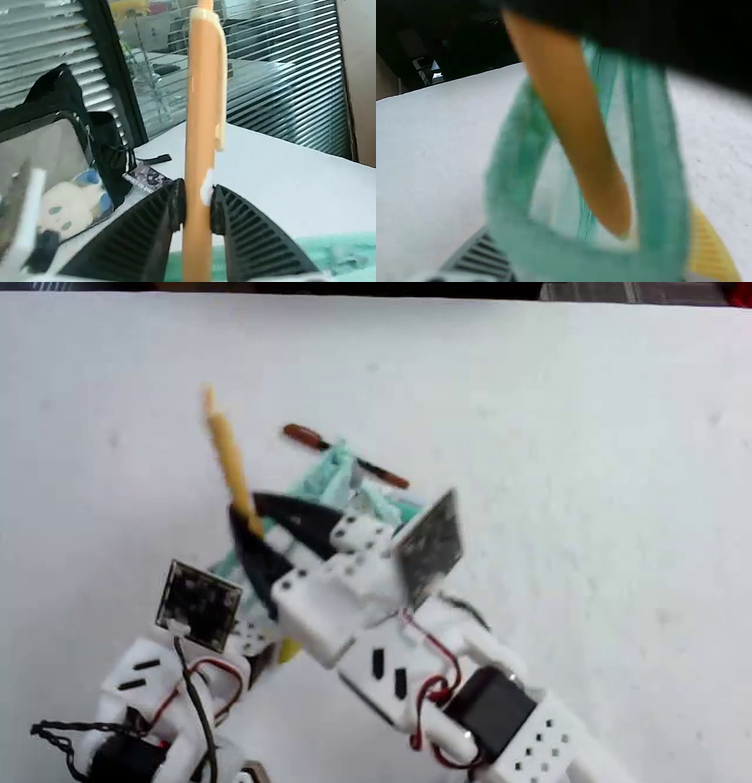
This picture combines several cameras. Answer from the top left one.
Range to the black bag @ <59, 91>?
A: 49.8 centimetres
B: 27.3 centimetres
A
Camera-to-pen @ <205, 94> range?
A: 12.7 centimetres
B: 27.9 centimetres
A
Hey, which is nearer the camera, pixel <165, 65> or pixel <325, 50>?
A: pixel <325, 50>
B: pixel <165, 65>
B
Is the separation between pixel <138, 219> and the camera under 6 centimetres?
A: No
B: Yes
A
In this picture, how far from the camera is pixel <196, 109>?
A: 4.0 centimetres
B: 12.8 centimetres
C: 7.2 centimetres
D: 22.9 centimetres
B
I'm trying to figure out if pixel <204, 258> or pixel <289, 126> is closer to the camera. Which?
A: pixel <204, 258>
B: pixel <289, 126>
A
